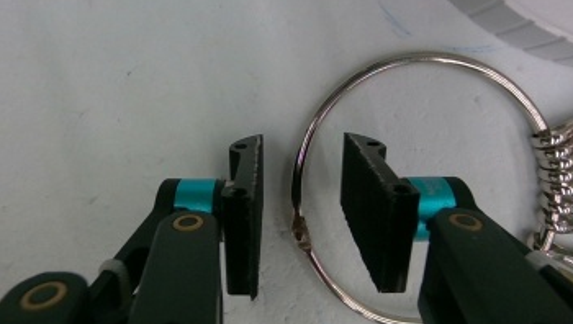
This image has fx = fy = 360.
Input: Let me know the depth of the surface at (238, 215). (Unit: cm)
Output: roughly 6.8 centimeters
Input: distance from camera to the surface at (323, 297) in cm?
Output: roughly 12.2 centimeters
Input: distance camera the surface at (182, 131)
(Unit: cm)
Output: roughly 11.0 centimeters
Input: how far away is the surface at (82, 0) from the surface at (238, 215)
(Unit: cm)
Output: roughly 8.5 centimeters
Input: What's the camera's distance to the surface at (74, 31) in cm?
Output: roughly 10.3 centimeters
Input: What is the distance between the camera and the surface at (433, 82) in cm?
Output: roughly 11.4 centimeters
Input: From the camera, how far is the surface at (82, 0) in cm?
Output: roughly 10.2 centimeters
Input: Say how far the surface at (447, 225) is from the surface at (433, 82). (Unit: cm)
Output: roughly 6.4 centimeters
